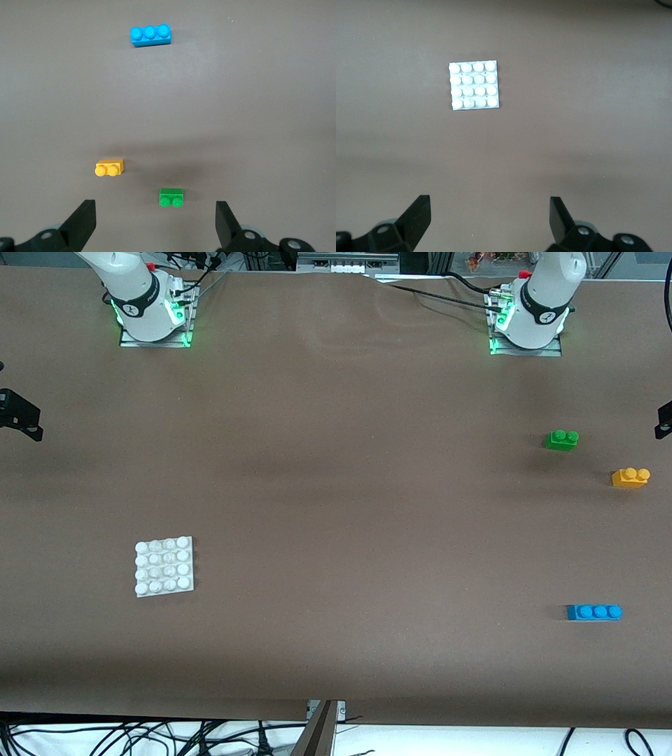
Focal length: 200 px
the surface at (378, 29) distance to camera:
54.7 cm
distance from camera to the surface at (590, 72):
55.0 cm
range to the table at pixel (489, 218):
59.8 cm
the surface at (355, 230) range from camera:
60.7 cm
